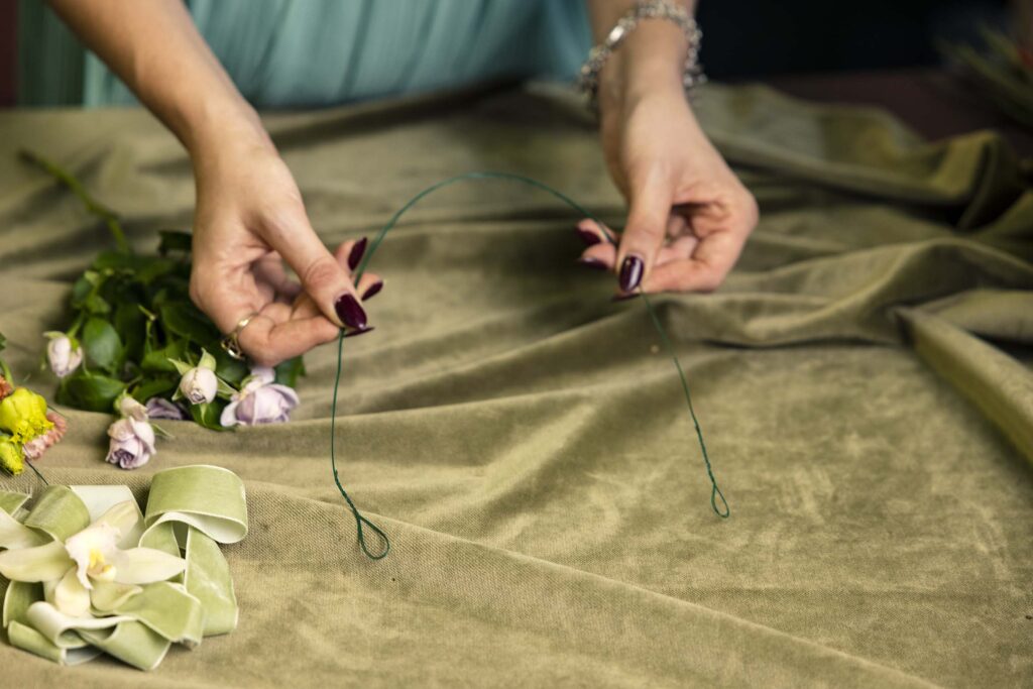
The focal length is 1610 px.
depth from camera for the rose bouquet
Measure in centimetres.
99.9
